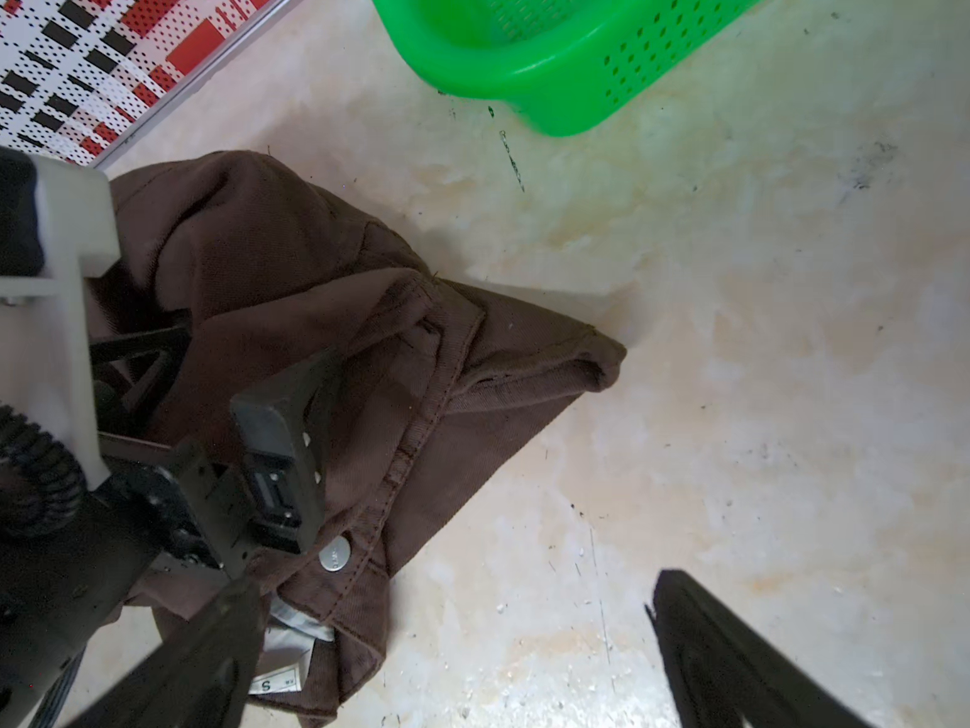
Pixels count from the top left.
- Is the silver button located at (336, 557) found on the right side of the jaws from the camera's view?
- Nope.
- Give the lateral move that would center the gripper on the white size label located at (275, 683). Report lengths in mm. Use a full sentence.
- The left-right offset of the white size label located at (275, 683) with respect to the end effector is 99 millimetres to the left.
- Tool tip moves 100 millimetres along its heading. Still short of the white size label located at (275, 683) afterwards?
- Nope.
- Please tell me how far I should go up or down in the end effector's frame to center on the white size label located at (275, 683). Report lengths in mm. Use a full sentence.
- In the end effector frame, the vertical misalignment between the approach axis and the white size label located at (275, 683) is 158 millimetres down.
